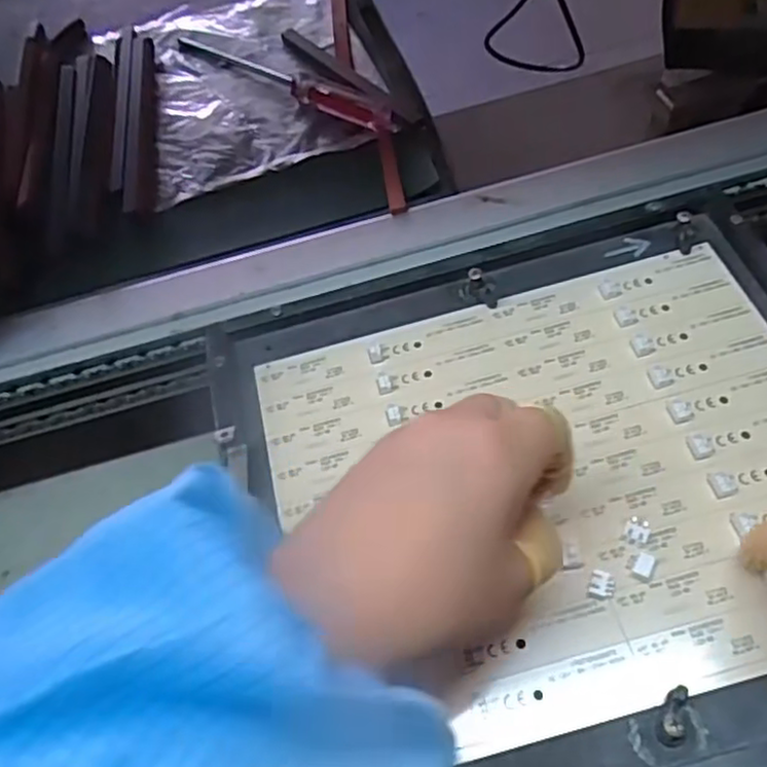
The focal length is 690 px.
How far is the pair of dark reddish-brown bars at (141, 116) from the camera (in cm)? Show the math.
Edges: (140, 36), (139, 215)
Real span parallel to the image plane ≈ 13.4 cm
Span in the image = √((140 - 139)² + (215 - 36)²) = 179 px
Depth = focal length · real span / span in the image = 690 · 13.4 / 179 = 51.7 cm
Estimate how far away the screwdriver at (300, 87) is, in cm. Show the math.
Edges: (179, 38), (401, 126)
Real span parallel to the image plane ≈ 17.7 cm
Span in the image = √((401 - 179)² + (126 - 38)²) = 239 px
Depth = focal length · real span / span in the image = 690 · 17.7 / 239 = 51.1 cm
